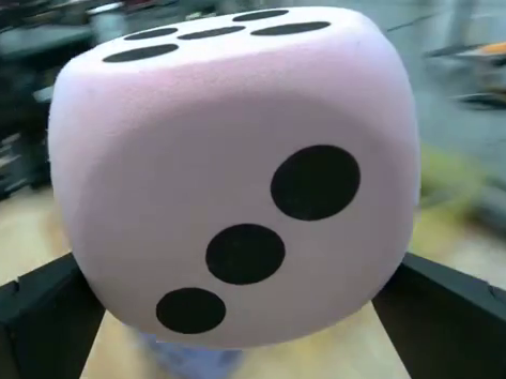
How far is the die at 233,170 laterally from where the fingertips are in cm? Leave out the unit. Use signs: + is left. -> 0.6
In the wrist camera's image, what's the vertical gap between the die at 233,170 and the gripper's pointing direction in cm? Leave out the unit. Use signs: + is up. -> 3.7
